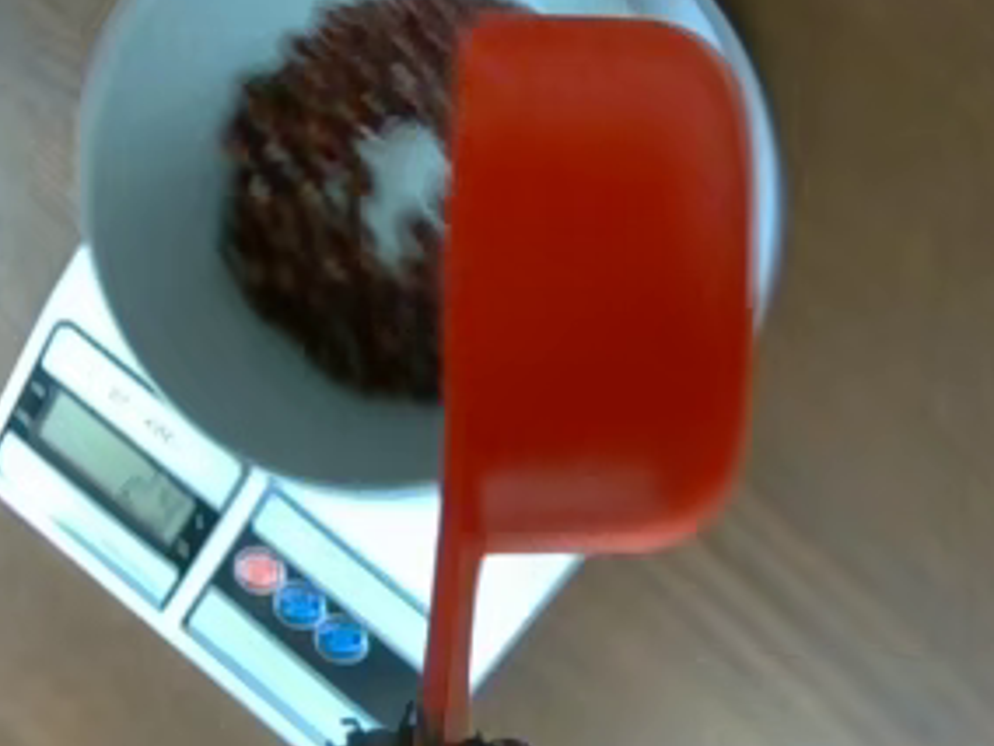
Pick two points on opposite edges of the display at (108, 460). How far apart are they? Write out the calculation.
Actual size ~ 5.0 cm
Edge pixels: (48, 407), (181, 525)
Size in pixels = sqrt((181 - 48)**2 + (525 - 407)**2) = 178 px
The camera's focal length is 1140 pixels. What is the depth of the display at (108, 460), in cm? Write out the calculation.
Distance from the camera = focal length * actual size / size in pixels = 1140 * 5.0 / 178 = 32.0 cm
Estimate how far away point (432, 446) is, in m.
0.24
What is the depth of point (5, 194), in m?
0.34
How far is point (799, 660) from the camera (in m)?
0.29
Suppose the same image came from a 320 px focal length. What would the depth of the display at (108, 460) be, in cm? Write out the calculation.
Distance from the camera = focal length * actual size / size in pixels = 320 * 5.0 / 178 = 9.0 cm
